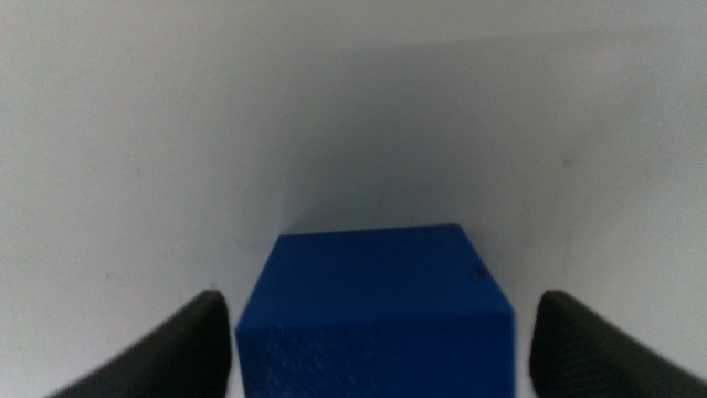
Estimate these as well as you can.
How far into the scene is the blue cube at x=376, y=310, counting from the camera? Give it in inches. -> around 4.1 in
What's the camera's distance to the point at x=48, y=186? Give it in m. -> around 0.147 m
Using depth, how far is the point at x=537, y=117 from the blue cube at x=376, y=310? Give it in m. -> around 0.075 m
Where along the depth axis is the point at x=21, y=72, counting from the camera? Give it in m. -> around 0.139 m
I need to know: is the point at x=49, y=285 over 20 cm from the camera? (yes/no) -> no
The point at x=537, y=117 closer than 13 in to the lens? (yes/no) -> yes
